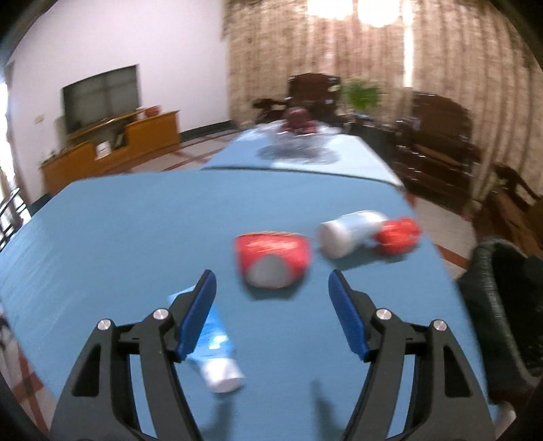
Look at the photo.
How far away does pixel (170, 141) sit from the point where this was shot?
2.553 metres.
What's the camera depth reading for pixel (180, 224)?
0.343 metres.
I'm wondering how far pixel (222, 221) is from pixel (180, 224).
0.079 metres.
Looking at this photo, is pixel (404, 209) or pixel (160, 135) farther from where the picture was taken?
Pixel (160, 135).
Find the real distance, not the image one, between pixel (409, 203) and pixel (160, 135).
2.986 metres.
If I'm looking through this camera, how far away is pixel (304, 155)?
0.608 metres.
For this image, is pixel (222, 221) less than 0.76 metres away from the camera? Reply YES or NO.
YES.
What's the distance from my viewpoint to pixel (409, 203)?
1.387 metres.
